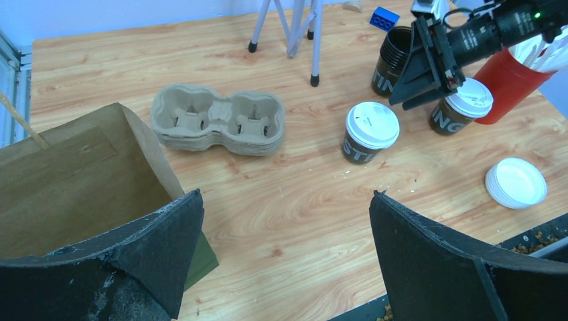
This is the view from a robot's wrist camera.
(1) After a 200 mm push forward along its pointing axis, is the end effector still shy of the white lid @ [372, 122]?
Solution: Yes
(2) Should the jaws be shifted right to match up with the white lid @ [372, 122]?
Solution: Yes
